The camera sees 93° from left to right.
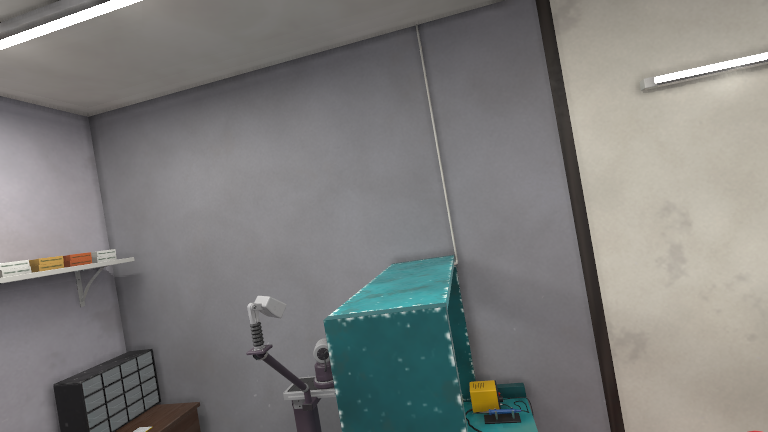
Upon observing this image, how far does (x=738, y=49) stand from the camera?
1.456 metres

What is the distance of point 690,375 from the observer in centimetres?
152.1

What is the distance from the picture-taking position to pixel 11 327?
5.292ft

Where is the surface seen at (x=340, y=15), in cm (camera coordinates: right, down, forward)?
(-18.1, -83.3, 153.4)

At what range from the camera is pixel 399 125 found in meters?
1.745

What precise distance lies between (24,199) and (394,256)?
1.769 m

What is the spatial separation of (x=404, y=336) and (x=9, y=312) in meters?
1.859

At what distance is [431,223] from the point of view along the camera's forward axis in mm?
1726

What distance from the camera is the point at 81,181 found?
2.020 metres

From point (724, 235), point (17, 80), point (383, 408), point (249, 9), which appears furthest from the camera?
point (17, 80)

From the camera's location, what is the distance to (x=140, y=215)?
206.3cm

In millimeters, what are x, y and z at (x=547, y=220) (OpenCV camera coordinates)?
(718, 20, 1620)

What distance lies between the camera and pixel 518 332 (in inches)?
65.26

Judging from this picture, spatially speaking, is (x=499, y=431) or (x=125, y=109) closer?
(x=499, y=431)

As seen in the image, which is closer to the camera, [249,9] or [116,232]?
[249,9]

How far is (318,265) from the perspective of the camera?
184.9cm

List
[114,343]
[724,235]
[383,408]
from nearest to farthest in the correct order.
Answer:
[383,408] → [724,235] → [114,343]

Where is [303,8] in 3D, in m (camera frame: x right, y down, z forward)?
(-0.315, -0.812, 1.443)

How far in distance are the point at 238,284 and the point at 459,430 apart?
146.5cm

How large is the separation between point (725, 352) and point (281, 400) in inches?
78.69

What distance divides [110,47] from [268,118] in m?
0.673

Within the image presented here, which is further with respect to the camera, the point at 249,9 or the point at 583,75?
the point at 583,75

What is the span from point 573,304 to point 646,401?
0.490 meters
